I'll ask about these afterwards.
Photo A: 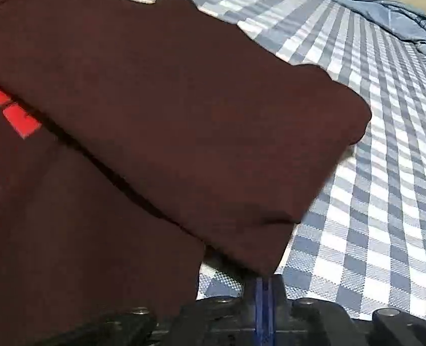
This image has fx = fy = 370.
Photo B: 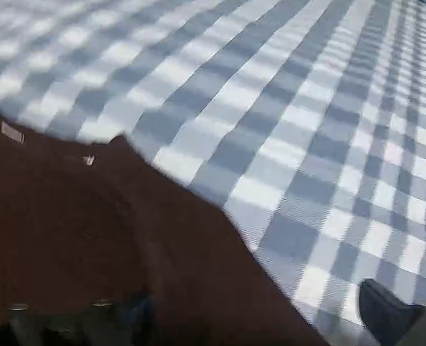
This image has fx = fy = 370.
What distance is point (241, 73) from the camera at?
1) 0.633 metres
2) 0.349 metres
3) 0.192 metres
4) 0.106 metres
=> 2
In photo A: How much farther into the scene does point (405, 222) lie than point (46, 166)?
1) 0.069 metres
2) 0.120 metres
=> 1
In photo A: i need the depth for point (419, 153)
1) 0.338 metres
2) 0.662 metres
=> 1
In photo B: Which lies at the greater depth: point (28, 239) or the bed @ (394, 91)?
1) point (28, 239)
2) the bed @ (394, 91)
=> 2
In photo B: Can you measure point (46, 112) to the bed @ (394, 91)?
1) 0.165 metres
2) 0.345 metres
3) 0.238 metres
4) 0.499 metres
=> 2
